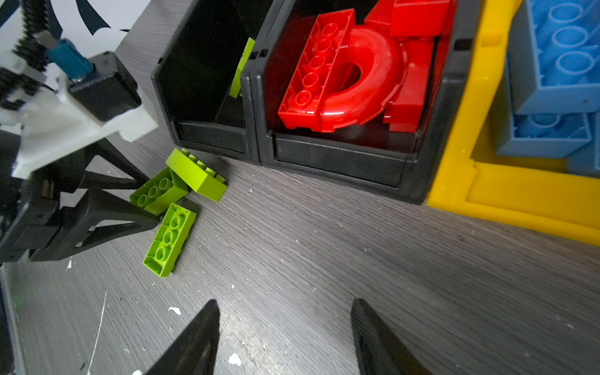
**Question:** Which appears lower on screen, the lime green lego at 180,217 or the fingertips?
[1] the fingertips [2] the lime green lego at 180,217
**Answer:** [1]

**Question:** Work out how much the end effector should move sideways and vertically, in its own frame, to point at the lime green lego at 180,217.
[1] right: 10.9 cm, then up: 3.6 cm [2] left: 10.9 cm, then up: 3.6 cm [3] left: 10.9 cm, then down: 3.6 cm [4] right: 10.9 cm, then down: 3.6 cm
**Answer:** [3]

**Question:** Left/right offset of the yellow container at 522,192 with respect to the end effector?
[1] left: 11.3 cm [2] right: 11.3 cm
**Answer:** [2]

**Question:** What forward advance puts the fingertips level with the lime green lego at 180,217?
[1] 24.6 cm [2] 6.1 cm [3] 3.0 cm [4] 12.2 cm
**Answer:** [4]

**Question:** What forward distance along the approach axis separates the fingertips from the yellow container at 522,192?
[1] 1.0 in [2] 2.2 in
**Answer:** [1]

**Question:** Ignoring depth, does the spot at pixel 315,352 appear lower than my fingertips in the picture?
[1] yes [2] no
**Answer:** [1]

